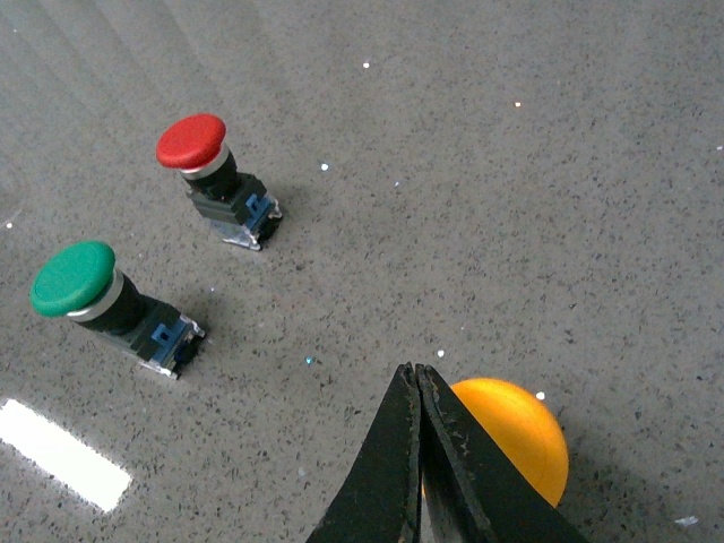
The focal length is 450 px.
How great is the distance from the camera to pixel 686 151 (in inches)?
9.66

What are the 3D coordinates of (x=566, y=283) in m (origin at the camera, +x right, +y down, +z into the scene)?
(0.100, 0.003, 0.219)

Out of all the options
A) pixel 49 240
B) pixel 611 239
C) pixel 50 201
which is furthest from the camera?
pixel 50 201

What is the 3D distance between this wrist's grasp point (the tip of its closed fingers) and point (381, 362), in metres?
0.12

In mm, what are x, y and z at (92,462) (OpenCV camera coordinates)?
(-139, 95, 229)

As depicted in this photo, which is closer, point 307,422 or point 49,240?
point 307,422

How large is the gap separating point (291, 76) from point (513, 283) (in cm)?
28.1

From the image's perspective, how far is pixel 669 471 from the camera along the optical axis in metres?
0.17

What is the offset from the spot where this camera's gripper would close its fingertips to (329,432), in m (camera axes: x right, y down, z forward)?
(-0.023, 0.050, 0.108)

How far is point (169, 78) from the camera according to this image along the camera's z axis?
0.45 m

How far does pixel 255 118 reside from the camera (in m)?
0.37

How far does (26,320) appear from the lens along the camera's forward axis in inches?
11.75

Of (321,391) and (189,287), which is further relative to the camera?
(189,287)

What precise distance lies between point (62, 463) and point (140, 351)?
8.0 centimetres

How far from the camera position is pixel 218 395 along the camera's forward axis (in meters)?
0.23

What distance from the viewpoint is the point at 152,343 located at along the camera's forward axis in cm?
22.1

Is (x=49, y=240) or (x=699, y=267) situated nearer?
(x=699, y=267)

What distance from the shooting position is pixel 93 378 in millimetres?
258

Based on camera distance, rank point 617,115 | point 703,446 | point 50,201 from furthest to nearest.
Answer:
point 50,201 > point 617,115 > point 703,446

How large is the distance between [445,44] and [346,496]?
377mm

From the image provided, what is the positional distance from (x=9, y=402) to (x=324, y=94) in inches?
11.89

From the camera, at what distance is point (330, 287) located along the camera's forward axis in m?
0.25

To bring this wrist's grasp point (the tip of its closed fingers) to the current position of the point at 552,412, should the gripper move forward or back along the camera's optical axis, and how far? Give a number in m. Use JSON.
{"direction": "forward", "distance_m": 0.088}

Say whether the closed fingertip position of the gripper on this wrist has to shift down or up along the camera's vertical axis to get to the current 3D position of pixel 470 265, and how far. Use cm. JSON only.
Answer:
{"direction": "up", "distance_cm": 2.9}

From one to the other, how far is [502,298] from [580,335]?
39 millimetres

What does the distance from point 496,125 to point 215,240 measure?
0.655ft

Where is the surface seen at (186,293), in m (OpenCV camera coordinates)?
(-0.109, 0.010, 0.278)
